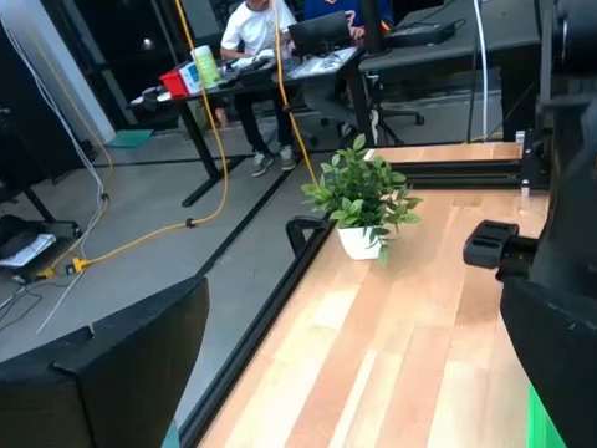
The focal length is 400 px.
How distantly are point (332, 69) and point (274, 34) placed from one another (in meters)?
0.926

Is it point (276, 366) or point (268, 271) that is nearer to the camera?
point (276, 366)

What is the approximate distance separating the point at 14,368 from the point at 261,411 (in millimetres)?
454

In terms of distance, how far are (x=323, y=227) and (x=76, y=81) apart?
5112mm

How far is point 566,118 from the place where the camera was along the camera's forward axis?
20.7 centimetres

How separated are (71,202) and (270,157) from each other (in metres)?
2.255

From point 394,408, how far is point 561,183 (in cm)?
31.5

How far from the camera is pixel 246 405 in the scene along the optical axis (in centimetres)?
48.4

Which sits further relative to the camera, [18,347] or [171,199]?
[171,199]

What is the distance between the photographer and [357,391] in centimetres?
45.4

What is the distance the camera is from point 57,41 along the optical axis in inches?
181.73

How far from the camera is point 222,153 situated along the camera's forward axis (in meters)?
3.593

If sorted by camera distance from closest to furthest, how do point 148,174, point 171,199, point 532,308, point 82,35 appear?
point 532,308 < point 171,199 < point 148,174 < point 82,35

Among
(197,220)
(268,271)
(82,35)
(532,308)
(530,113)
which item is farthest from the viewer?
(82,35)

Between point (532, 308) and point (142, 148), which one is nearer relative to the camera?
point (532, 308)

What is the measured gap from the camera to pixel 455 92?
3447 millimetres

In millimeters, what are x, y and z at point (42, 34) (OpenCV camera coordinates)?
(-2767, -2056, 4474)

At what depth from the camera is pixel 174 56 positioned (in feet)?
14.276

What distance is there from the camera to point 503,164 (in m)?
0.717

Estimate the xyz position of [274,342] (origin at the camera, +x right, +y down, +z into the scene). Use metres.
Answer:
(-0.033, 0.164, 0.555)

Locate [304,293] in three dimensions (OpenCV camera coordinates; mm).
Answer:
(9, 106, 619)

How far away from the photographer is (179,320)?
8.1cm

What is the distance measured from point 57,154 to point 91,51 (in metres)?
1.433
